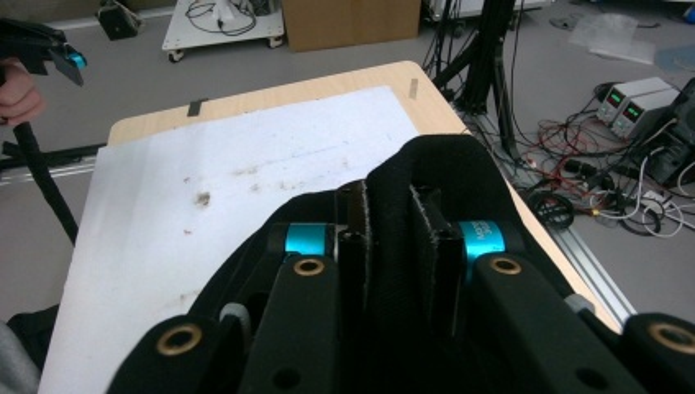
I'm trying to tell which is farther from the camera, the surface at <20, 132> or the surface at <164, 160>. surface at <164, 160>
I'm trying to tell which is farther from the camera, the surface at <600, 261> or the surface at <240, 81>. surface at <240, 81>
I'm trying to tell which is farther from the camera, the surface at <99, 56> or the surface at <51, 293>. surface at <99, 56>
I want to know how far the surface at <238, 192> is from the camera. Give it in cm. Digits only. 50.4
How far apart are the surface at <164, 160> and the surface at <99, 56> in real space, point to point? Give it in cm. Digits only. 207.9
